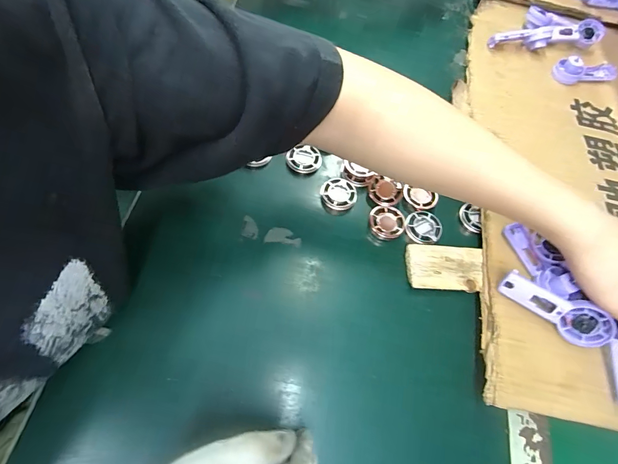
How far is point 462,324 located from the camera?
34.0 centimetres

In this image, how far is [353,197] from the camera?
391 mm

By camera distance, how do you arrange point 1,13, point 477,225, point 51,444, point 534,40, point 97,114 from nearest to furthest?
point 1,13
point 97,114
point 51,444
point 477,225
point 534,40

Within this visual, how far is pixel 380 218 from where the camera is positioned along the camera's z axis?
0.38m

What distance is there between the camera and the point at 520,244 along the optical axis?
14.23 inches

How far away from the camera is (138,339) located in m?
0.31

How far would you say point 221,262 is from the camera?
0.34 metres

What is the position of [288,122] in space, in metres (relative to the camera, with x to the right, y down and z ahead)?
(-0.015, -0.081, 0.255)

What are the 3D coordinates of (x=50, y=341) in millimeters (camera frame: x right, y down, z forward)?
(-181, 77, 240)

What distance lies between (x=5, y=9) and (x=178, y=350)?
10.20 inches

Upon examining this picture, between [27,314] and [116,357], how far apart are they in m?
0.10

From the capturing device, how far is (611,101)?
1.673 feet

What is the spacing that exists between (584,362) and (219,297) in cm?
34.3

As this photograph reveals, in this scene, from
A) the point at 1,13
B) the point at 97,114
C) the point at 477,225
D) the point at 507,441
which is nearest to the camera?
the point at 1,13

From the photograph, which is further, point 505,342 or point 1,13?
point 505,342

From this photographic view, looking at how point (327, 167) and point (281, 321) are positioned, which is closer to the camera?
point (281, 321)

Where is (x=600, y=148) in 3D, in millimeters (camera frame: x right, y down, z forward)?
(384, -110, 458)

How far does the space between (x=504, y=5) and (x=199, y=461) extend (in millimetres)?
785

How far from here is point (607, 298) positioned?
29.0cm

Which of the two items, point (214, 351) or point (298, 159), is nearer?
point (214, 351)

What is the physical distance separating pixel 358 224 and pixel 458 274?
0.12 m

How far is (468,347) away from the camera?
332 millimetres

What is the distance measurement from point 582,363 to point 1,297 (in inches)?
17.98
